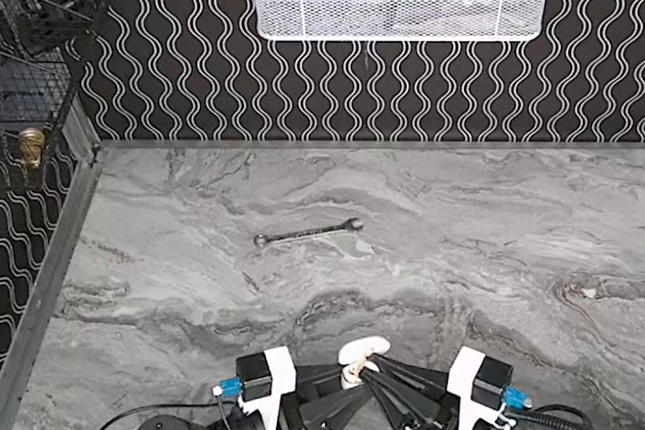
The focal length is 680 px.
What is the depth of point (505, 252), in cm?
109.0
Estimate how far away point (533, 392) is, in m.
0.940
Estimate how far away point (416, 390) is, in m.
0.612
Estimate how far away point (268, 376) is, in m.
0.578
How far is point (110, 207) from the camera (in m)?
1.144
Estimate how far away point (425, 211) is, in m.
1.140
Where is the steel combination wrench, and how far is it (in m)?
(348, 221), 1.122 m
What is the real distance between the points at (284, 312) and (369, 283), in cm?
13.6
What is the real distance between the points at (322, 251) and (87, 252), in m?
0.375
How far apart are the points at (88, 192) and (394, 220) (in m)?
0.536
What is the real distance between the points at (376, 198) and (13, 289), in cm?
58.3
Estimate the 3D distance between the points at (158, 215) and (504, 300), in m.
0.585
